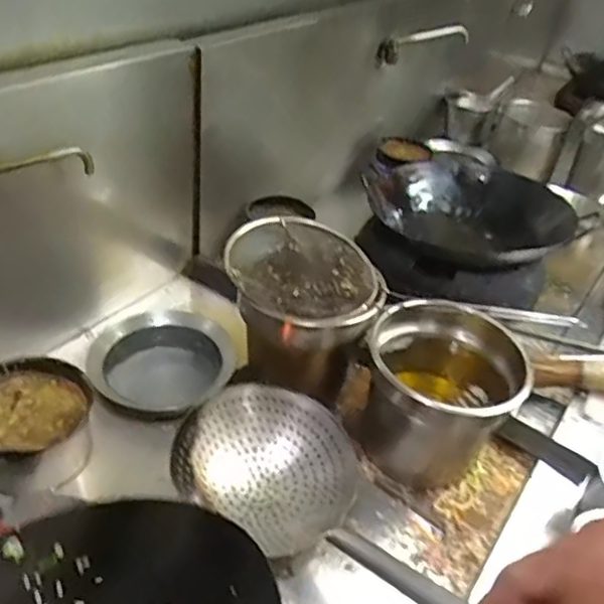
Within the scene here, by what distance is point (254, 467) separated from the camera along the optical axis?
2.958 ft

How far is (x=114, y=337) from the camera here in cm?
102.6

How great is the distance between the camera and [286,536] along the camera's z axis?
80.8 centimetres

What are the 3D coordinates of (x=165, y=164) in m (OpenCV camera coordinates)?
(-0.280, -0.282, 1.269)

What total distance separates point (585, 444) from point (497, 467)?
0.454ft

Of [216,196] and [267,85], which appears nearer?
[216,196]

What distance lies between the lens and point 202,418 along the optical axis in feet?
2.891

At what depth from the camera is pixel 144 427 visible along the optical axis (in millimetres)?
984

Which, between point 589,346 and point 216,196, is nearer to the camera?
point 589,346

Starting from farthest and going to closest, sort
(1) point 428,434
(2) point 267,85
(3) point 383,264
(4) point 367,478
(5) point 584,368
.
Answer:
(2) point 267,85 → (3) point 383,264 → (5) point 584,368 → (4) point 367,478 → (1) point 428,434

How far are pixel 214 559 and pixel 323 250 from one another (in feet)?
1.853

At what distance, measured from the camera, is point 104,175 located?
130.7 centimetres

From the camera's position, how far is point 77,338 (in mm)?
1132

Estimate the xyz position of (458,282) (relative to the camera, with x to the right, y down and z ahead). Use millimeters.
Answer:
(324, -41, 1277)

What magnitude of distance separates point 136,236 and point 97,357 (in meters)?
0.373

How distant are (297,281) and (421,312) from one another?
0.666 ft

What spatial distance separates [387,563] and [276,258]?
0.504 meters

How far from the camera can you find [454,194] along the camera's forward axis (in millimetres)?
1509

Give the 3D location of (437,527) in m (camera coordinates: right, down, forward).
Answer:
(0.196, 0.328, 0.896)

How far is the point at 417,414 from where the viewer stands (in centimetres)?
82.3

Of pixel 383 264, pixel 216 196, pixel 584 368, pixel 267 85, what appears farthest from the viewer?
pixel 267 85

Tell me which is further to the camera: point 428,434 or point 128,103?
point 128,103

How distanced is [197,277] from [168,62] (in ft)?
1.517
